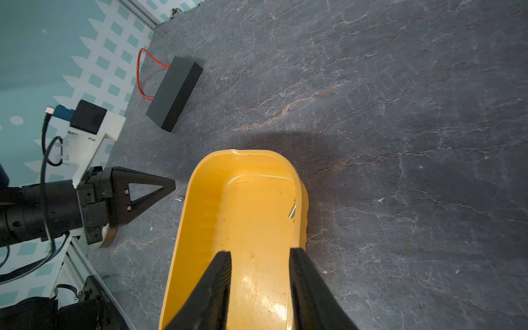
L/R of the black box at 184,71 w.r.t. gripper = left
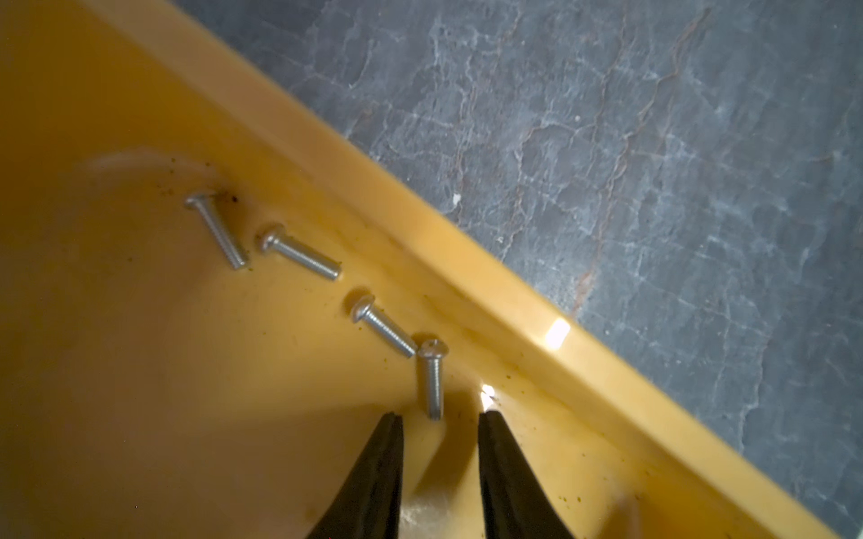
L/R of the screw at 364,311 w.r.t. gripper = left
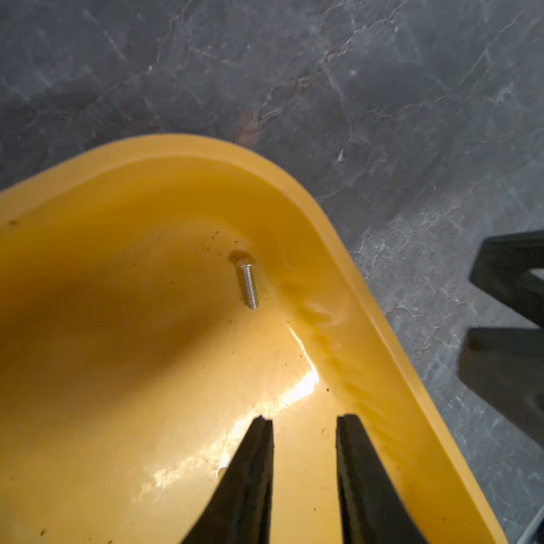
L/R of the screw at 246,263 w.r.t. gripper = left
